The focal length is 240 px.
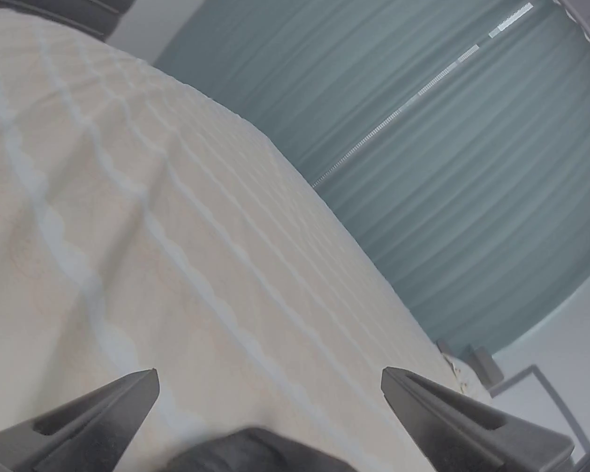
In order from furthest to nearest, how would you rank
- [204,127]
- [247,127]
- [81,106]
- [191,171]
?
[247,127] > [204,127] > [191,171] > [81,106]

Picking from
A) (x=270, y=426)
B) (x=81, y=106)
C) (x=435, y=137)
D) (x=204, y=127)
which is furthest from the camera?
(x=435, y=137)

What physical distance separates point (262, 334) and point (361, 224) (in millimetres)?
1328

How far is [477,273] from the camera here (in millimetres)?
1308

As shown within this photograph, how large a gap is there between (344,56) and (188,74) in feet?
3.629

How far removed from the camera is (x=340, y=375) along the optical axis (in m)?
0.228

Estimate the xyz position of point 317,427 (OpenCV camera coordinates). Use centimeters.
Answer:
(2.0, 14.4, 15.2)

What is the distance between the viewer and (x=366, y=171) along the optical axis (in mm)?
1375

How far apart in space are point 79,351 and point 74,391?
0.018 meters

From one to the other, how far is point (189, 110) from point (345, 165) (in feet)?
3.595

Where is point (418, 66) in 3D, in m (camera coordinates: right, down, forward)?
(0.734, -0.990, 1.196)

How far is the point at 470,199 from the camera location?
125.6 centimetres

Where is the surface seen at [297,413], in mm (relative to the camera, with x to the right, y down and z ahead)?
(4, 126, 148)

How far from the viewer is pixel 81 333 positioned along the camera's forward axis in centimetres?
7.7

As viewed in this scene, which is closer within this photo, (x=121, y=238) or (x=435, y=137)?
(x=121, y=238)

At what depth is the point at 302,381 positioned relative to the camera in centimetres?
17.7

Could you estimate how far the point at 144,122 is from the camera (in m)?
0.248

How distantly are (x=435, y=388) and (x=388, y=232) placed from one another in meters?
1.428

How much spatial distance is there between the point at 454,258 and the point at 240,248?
4.894 ft

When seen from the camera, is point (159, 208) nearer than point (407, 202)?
Yes

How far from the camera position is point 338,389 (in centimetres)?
20.8

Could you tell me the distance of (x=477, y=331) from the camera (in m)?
1.370

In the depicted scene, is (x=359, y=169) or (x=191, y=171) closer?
(x=191, y=171)
